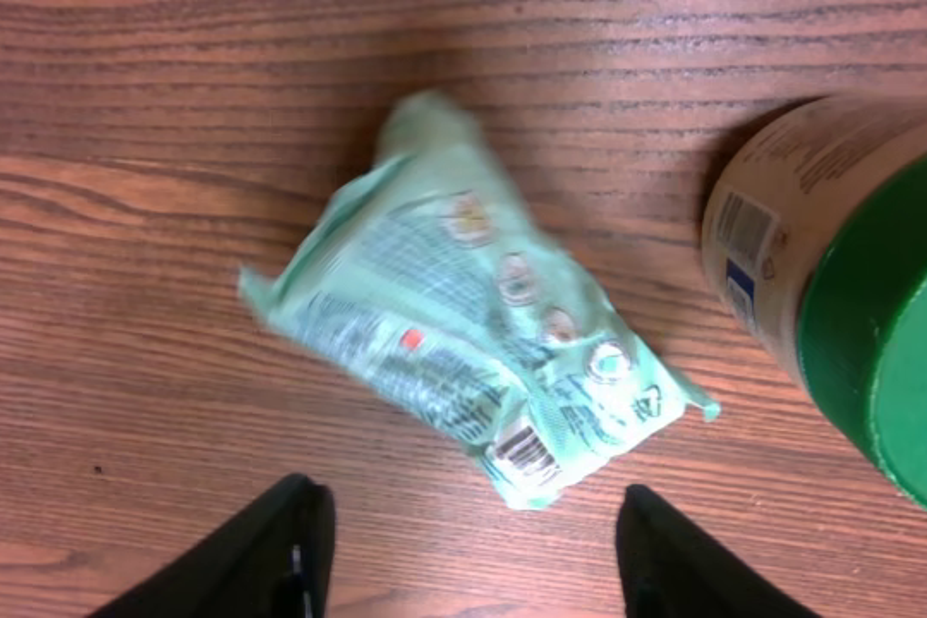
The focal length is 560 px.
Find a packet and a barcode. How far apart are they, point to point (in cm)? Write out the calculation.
Packet: at (428, 290), depth ≈ 12.8 cm
Barcode: at (744, 225), depth ≈ 12.8 cm
Difference across the image ≈ 7.4 cm
Depth difference = 12.8 - 12.8 = 0.0 cm
Straight-line distance = √(difference across the image² + depth difference²) = √(7.4² + 0.0²) = 7.4 cm
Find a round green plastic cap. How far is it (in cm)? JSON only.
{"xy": [908, 337], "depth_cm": 8.0}
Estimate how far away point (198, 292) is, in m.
0.178
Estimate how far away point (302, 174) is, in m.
0.161
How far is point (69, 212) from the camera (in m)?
0.170
